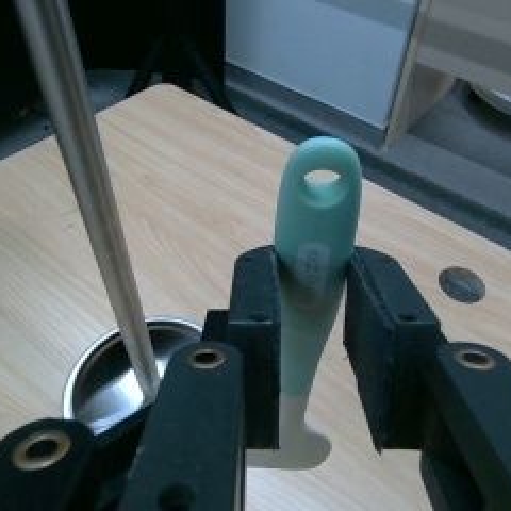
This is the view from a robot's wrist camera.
Question: How broad is the small dark round plug at (460, 284) in cm?
Answer: Somewhere near 5 cm.

Question: Calculate the distance from the teal-handled utensil at (316, 201) to the small dark round plug at (460, 284). (Unit: cm)
Answer: 45 cm

Question: In terms of distance to the camera, which is greater: the teal-handled utensil at (316, 201) or the small dark round plug at (460, 284)?
Answer: That would be the small dark round plug.

